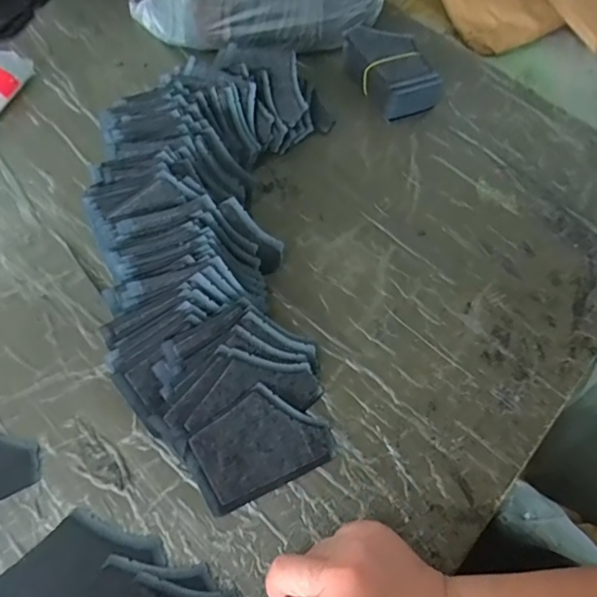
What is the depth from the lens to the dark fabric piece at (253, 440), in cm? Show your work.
Edges: (201, 491), (327, 425)
Real size parallel to the image plane ≈ 10.7 cm
Size in the image = √((327 − 201)² + (491 − 425)²) = 142 px
Focal length ≈ 490 px
Depth = focal length × real size / size in the image = 490 × 10.7 / 142 = 36.9 cm
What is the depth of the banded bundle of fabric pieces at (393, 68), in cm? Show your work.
Edges: (358, 26), (419, 113)
Real size parallel to the image plane ≈ 12.3 cm
Size in the image = √((419 − 358)² + (113 − 26)²) = 106 px
Depth = focal length × real size / size in the image = 490 × 12.3 / 106 = 56.9 cm
